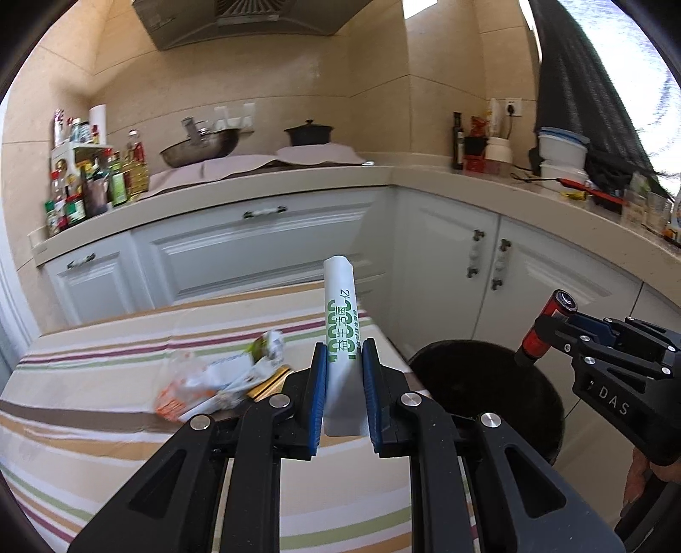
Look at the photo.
From the camera's viewpoint, the closer of the wok at column 201, row 147 and the dark pot at column 309, row 132 is the wok.
From the camera's viewpoint, the closer of the black trash bin at column 490, row 383 and the white tube at column 341, row 324 is the white tube.
From the camera's viewpoint, the closer of the spot at column 456, row 449 and the spot at column 491, row 366 is the spot at column 456, row 449.
From the camera's viewpoint, the closer of the spot at column 131, row 386 and the spot at column 149, row 342 is the spot at column 131, row 386.
From the camera's viewpoint, the closer of the spot at column 562, row 209 and the spot at column 158, row 151 is the spot at column 562, row 209.
The dark pot at column 309, row 132 and the spot at column 149, row 342 are 0.861 meters apart.
